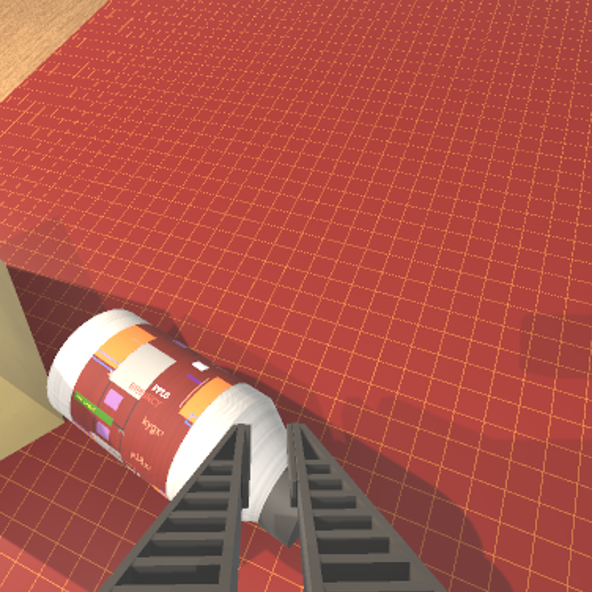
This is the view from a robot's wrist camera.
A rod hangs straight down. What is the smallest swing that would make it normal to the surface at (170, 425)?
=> 15 degrees
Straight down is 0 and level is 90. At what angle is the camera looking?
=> 33 degrees
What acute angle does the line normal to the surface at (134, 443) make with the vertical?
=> 45 degrees
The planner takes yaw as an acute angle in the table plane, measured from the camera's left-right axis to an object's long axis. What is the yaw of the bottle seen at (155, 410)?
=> 33 degrees
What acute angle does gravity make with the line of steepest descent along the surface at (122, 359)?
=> 84 degrees
